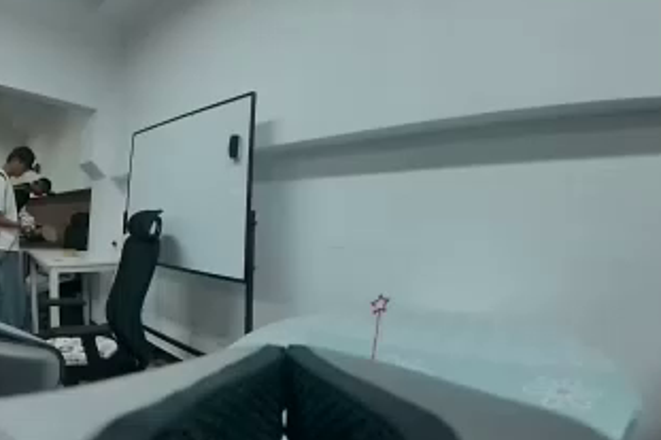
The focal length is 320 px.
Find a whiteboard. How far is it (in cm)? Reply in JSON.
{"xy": [183, 173], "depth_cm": 176.3}
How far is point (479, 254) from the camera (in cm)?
110.6
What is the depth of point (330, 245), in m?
1.51
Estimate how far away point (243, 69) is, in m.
1.80
